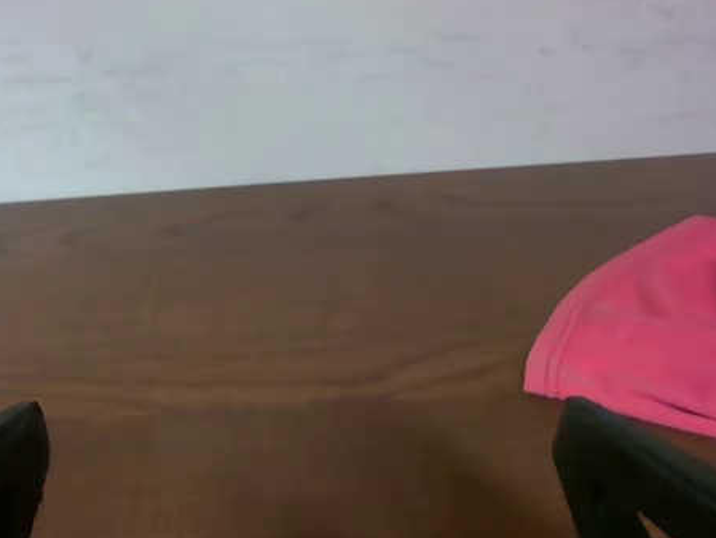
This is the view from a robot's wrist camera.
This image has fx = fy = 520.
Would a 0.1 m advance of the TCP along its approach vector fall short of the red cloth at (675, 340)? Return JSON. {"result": true}
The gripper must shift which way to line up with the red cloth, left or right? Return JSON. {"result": "right"}
